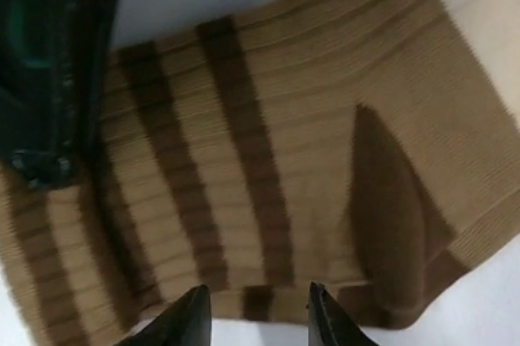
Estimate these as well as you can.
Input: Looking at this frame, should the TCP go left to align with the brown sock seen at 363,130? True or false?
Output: false
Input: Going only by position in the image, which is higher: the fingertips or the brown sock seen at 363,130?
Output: the brown sock seen at 363,130
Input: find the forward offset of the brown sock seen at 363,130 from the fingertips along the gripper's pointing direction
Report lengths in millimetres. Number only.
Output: 37
